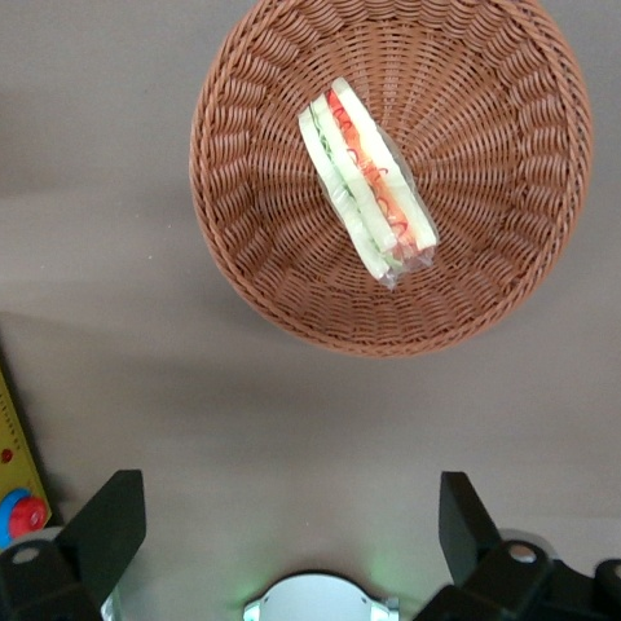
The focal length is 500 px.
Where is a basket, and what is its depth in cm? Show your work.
Pixel: (472, 84)
Edge pixels: (192, 178), (588, 178)
Apparent size = 588 - 192 = 396 px
Actual size: about 29.0 cm
Distance from the camera = focal length * actual size / apparent size = 500 * 29.0 / 396 = 36.6 cm
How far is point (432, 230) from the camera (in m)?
0.317
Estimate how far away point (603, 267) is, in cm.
44.8
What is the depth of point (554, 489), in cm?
55.9
